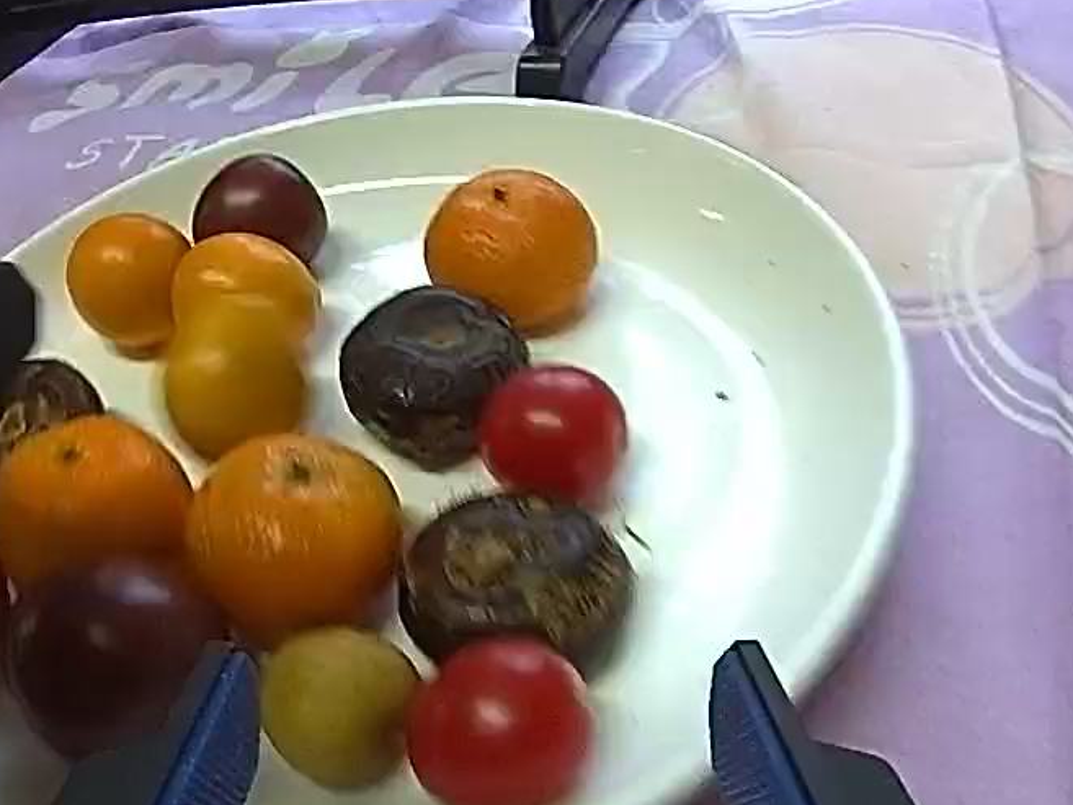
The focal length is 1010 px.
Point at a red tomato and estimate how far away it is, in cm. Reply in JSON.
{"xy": [503, 714], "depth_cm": 15.1}
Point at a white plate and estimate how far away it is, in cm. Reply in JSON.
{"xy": [748, 346], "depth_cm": 24.2}
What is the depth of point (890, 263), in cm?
26.1
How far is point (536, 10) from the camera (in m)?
0.350
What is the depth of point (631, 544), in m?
0.209
